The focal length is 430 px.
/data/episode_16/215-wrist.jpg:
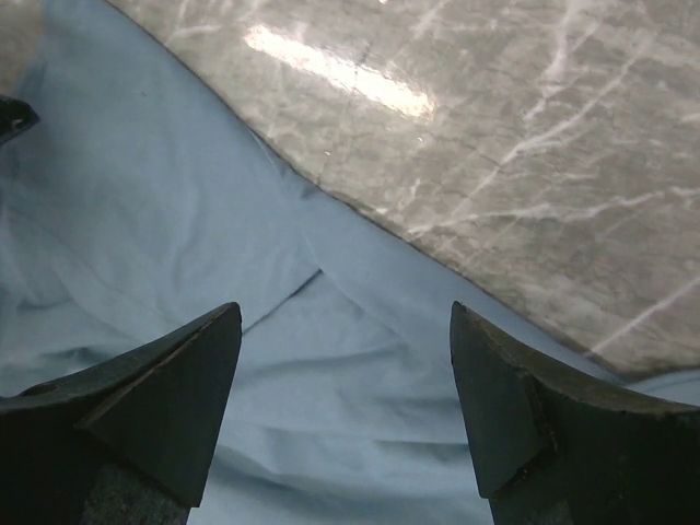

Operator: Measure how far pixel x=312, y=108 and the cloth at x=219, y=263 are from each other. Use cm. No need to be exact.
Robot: 11 cm
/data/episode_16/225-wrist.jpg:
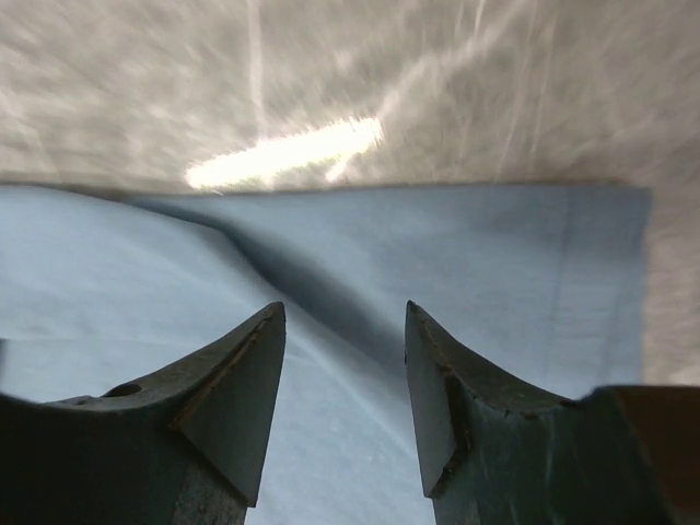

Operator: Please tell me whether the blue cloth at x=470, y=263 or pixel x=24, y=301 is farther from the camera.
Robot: Pixel x=24, y=301
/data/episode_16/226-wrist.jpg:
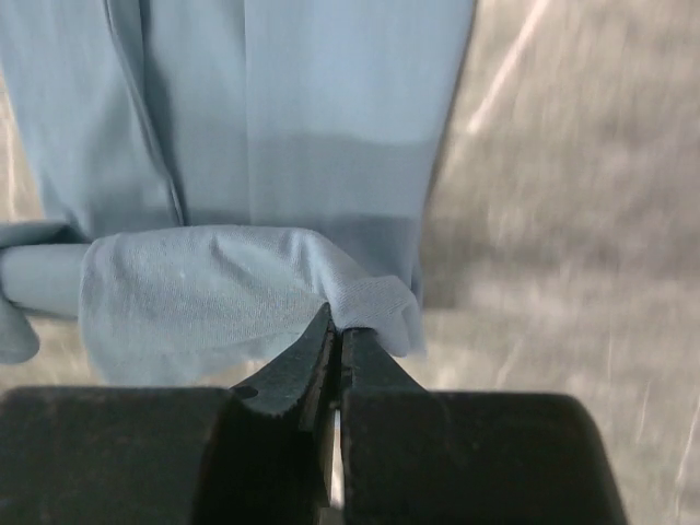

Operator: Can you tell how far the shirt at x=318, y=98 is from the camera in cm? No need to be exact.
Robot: 21 cm
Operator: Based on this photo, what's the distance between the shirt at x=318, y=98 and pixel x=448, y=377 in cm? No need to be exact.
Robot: 16 cm
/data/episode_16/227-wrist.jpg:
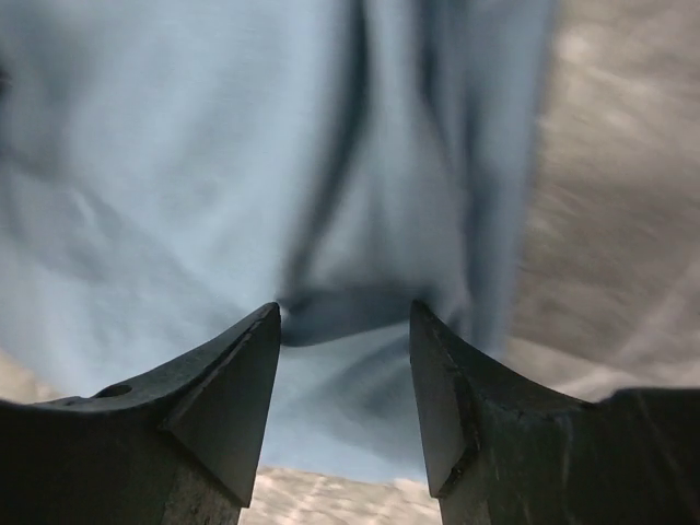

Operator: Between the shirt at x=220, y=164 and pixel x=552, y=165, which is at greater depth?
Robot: The shirt at x=220, y=164
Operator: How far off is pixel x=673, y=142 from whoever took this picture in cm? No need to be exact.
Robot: 11 cm
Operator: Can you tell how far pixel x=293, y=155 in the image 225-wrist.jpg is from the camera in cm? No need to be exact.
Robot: 20 cm
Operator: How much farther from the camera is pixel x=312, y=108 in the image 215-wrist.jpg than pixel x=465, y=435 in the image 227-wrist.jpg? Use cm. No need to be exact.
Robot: 17 cm
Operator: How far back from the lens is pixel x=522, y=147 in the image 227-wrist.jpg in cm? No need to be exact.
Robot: 12 cm
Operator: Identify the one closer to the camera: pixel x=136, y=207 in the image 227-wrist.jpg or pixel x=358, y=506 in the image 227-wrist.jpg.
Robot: Pixel x=136, y=207 in the image 227-wrist.jpg
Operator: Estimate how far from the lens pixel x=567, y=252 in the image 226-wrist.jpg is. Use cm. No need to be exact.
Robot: 20 cm
